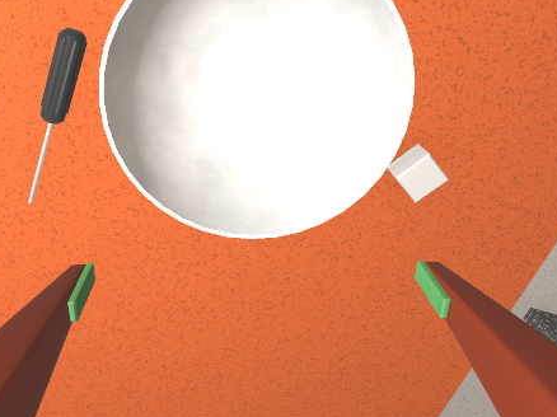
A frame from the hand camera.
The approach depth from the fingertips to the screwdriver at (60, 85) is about 229 mm.
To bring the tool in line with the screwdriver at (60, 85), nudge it left.
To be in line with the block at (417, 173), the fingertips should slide 144 mm right.
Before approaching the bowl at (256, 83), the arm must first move 16 mm right and 4 mm up.
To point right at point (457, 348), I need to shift 225 mm right and 268 mm down.
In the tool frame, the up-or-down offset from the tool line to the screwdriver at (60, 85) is 6 mm up.
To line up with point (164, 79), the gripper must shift left.
